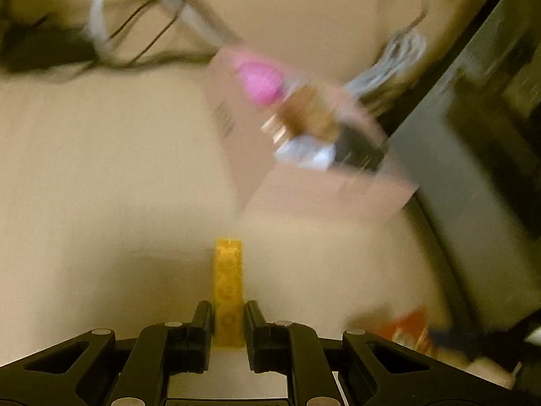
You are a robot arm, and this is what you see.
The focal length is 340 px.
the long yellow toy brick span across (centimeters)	1.5
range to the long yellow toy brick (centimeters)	16.7
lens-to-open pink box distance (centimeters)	27.4
